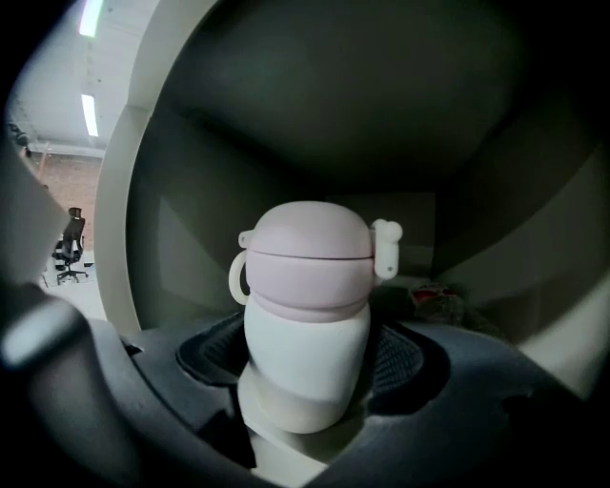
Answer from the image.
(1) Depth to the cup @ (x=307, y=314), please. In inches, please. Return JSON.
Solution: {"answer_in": 2.1}
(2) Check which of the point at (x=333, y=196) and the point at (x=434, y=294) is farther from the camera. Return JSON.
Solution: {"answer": "point at (x=333, y=196)"}
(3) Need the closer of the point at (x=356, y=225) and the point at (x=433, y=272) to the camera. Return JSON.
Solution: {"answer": "point at (x=356, y=225)"}
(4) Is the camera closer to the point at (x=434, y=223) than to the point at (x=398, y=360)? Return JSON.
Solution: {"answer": false}
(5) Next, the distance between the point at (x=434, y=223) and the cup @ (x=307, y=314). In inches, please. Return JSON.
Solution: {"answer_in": 14.4}
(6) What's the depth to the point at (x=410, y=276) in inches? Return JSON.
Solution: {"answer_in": 11.5}
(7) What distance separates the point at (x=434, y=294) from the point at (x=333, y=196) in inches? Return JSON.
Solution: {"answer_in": 12.4}
